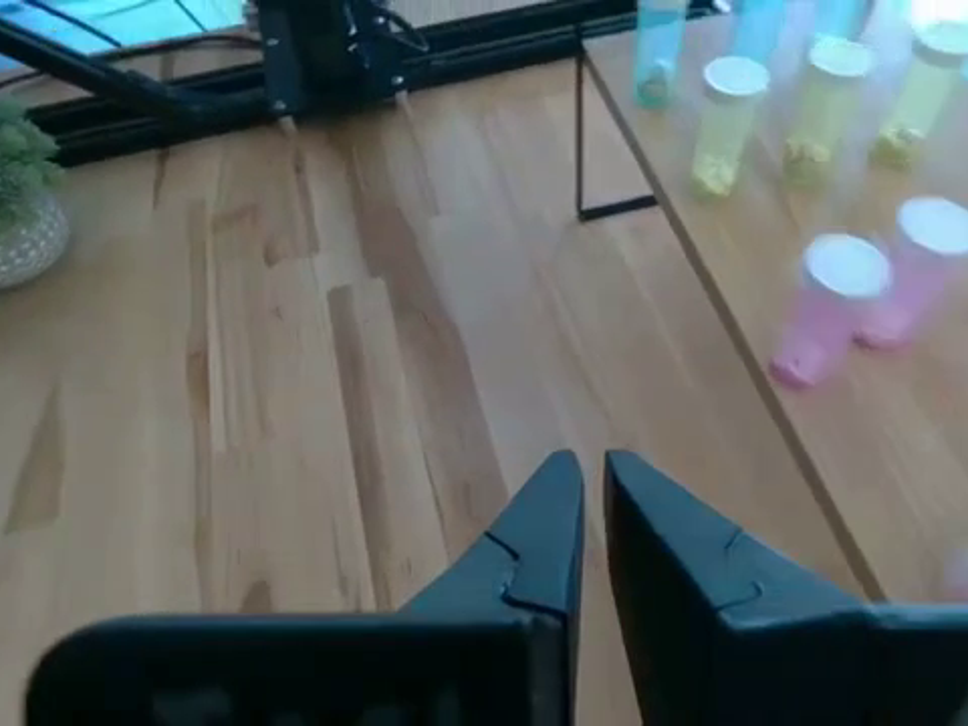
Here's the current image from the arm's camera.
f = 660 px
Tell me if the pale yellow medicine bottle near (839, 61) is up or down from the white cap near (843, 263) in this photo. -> up
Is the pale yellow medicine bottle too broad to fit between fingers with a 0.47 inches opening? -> yep
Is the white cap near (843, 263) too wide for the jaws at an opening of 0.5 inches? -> yep
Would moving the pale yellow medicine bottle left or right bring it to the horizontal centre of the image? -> left
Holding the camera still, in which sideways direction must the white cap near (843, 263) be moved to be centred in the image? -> left
